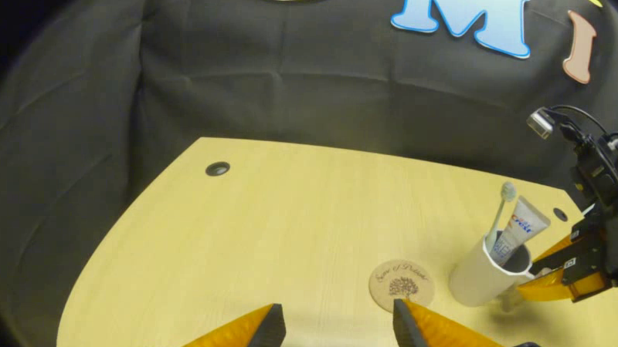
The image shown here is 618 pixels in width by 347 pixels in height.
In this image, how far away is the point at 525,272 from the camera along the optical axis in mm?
187

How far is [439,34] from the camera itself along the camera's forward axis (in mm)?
519

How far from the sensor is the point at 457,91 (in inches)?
22.33

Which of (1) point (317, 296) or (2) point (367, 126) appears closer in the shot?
(1) point (317, 296)

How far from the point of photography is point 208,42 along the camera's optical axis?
0.696m

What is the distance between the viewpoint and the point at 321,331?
0.245 metres

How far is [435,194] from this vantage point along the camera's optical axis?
484 mm

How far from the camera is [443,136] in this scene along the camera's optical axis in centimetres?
63.1

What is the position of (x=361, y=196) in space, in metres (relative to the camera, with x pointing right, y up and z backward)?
(0.103, -0.050, -0.478)

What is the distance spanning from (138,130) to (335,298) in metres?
1.129

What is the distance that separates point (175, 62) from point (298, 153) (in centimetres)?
66.6

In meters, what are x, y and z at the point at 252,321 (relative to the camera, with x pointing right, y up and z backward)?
(-0.035, -0.093, -0.113)

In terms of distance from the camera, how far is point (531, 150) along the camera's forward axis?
1.785 feet

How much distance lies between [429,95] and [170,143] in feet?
3.138

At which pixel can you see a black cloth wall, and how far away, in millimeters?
(310, 73), 673 millimeters

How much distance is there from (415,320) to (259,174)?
47.2 cm

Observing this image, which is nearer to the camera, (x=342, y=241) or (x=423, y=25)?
(x=342, y=241)

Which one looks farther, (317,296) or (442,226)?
(442,226)
